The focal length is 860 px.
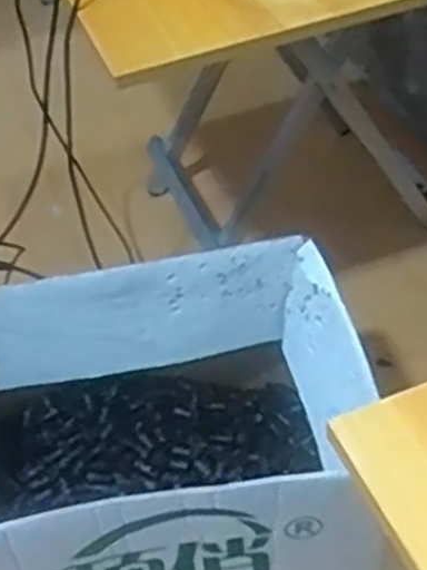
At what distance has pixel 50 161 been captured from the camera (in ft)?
4.321

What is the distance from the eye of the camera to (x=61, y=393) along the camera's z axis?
95.6cm

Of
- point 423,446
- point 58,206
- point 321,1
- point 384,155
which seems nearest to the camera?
point 423,446

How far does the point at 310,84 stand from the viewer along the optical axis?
3.462 ft

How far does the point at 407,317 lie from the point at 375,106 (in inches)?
17.56

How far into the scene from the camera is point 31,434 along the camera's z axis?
95.5cm

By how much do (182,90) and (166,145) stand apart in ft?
0.342

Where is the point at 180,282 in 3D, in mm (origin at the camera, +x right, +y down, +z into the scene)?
(-34, -3, 899)

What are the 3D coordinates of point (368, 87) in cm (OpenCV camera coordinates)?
(27.9, -35.6, 154.7)

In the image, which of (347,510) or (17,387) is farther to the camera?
(17,387)

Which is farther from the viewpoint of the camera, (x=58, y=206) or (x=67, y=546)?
(x=58, y=206)

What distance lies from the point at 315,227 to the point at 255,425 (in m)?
0.325

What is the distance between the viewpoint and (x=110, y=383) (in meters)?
0.961

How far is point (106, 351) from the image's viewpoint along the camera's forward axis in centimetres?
92.9

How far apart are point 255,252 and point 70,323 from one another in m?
0.205

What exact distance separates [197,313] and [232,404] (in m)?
0.139

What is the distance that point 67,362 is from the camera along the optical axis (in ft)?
3.059

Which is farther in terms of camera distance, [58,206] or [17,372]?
[58,206]

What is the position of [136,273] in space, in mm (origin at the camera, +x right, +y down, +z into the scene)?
(-79, -12, 885)

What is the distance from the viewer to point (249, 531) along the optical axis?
749 millimetres

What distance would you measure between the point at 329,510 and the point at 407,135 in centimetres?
85.6

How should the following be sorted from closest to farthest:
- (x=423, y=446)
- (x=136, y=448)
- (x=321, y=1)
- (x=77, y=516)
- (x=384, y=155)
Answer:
(x=423, y=446) < (x=77, y=516) < (x=321, y=1) < (x=136, y=448) < (x=384, y=155)

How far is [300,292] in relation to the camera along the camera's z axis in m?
0.895
